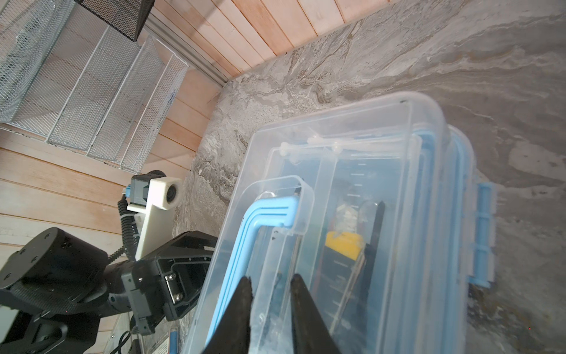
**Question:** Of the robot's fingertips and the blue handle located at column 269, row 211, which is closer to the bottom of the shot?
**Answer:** the robot's fingertips

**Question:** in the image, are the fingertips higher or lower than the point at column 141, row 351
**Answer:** higher

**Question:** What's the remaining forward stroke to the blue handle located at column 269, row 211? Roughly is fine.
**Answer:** about 2 in

